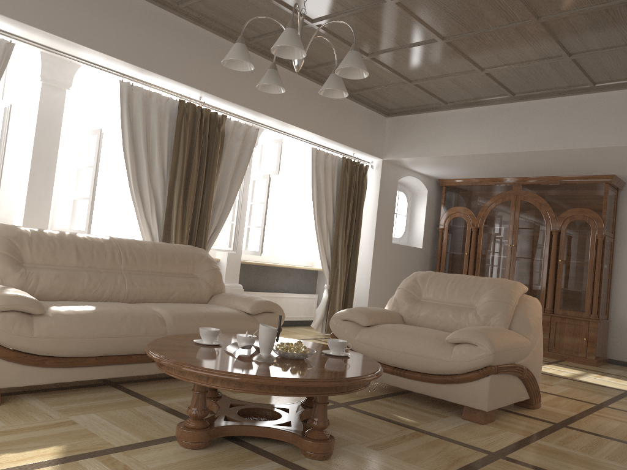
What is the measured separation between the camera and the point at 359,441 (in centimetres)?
271

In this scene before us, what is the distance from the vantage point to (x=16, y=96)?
459cm

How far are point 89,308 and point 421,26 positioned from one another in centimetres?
332

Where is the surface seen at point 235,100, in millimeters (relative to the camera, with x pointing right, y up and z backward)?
(-748, 1287, -5201)

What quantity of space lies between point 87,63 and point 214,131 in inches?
50.2

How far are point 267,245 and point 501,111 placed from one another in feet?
10.7

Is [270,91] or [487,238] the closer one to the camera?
[270,91]

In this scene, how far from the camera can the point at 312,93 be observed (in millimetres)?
6011

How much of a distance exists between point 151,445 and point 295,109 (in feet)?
13.7

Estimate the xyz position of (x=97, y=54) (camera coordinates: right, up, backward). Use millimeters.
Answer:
(-1693, 1411, -4247)

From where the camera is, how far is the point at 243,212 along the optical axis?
6039mm

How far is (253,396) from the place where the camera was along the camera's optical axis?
337cm

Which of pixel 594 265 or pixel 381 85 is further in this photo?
pixel 594 265

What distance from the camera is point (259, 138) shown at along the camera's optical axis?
6.58m

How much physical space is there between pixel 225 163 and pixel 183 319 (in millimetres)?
2331

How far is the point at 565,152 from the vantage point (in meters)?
5.70

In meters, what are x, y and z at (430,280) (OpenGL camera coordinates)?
(0.94, -0.37, -4.35)

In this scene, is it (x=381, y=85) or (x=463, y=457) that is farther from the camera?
(x=381, y=85)

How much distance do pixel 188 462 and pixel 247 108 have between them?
3.80 m

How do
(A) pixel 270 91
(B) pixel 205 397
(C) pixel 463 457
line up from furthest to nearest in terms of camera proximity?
(A) pixel 270 91, (C) pixel 463 457, (B) pixel 205 397

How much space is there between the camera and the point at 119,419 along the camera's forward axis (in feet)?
8.70

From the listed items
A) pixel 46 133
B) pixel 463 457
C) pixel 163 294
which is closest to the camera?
pixel 463 457

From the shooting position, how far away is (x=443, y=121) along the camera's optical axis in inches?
257
